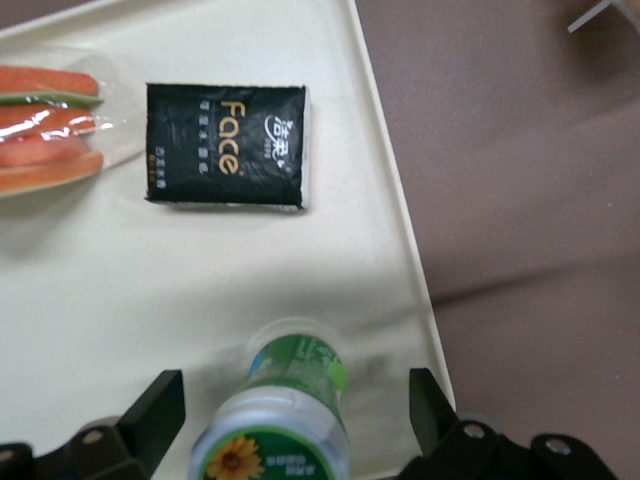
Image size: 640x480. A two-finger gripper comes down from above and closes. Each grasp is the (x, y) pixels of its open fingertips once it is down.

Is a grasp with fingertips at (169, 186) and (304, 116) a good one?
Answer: No

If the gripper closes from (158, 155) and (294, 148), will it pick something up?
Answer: No

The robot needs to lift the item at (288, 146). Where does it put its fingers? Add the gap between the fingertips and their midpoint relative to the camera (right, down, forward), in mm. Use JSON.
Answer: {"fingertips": [[235, 228], [236, 73]], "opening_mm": 76, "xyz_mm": [-44, -44, 190]}

